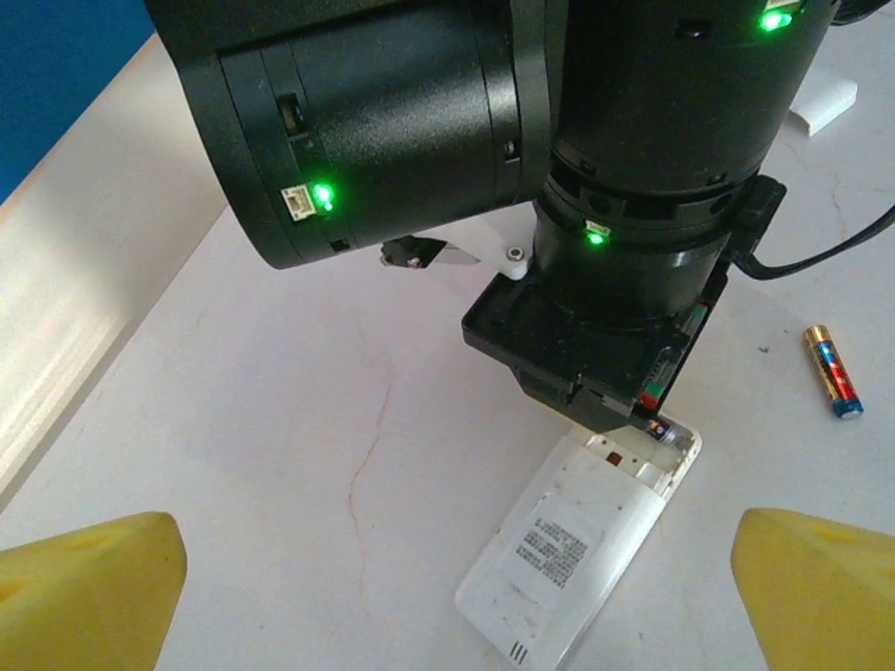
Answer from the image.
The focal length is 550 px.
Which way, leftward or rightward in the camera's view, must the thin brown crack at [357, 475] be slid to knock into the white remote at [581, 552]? Rightward.
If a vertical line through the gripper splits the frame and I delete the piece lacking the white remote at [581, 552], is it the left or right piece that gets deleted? Left.
